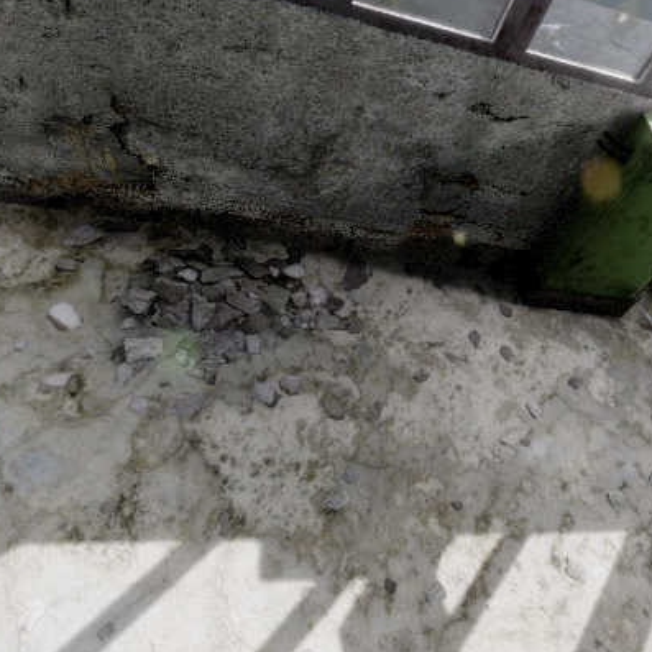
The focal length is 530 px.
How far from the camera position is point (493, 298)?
19.9 feet

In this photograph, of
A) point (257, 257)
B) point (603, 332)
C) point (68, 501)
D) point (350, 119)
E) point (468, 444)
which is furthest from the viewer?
point (603, 332)

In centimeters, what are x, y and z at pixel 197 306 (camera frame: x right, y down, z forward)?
(-114, -21, 505)

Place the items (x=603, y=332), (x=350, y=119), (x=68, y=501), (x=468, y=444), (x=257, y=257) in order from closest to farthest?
1. (x=68, y=501)
2. (x=350, y=119)
3. (x=468, y=444)
4. (x=257, y=257)
5. (x=603, y=332)

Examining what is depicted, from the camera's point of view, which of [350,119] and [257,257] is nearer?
[350,119]

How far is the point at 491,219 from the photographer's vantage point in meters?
5.53

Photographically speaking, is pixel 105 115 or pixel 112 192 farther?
pixel 112 192

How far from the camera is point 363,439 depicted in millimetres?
4842

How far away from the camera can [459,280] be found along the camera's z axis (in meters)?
6.10

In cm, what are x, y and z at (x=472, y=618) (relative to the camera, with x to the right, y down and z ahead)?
(116, 223, 424)

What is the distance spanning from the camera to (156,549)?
414 centimetres

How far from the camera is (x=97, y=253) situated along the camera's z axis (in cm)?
534

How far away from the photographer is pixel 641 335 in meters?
6.22

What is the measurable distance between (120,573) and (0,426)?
4.69 ft

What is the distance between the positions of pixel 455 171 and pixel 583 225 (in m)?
1.48

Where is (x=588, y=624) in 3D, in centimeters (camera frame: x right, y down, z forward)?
(217, 242, 436)

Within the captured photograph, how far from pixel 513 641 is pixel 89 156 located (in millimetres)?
5376

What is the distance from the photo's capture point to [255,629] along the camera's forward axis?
157 inches

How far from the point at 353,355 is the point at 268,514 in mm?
1628

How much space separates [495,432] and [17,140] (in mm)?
5072

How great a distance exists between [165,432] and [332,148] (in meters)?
2.82

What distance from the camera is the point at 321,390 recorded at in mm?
5016
